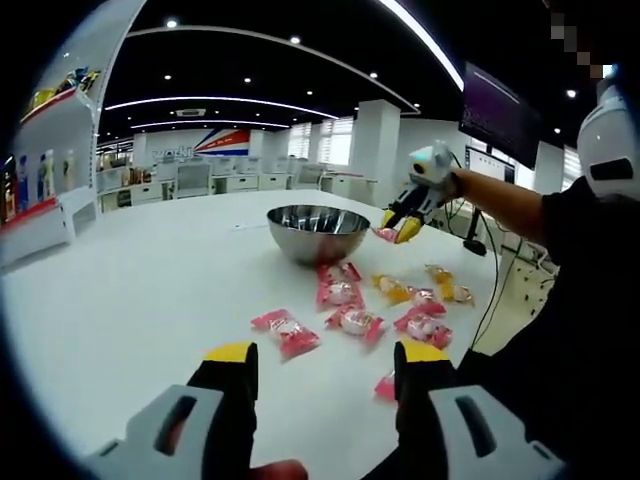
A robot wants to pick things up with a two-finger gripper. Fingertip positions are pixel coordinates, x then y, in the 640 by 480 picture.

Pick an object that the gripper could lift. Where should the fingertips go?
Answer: [[264, 340], [303, 321]]

